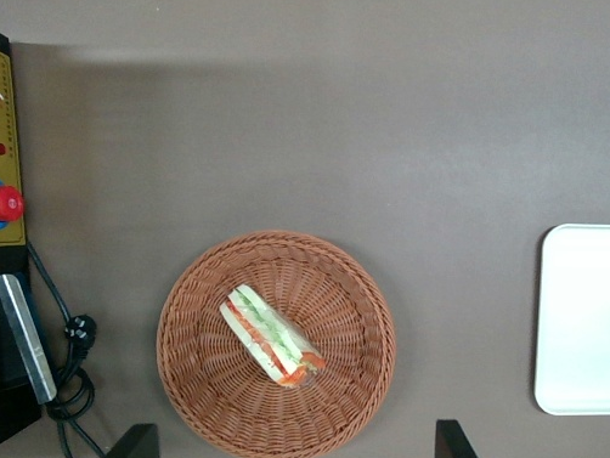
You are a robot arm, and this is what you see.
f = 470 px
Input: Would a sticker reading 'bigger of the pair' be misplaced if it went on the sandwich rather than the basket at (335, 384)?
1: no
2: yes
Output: 2
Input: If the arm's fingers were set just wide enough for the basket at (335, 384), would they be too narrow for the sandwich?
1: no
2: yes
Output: 1
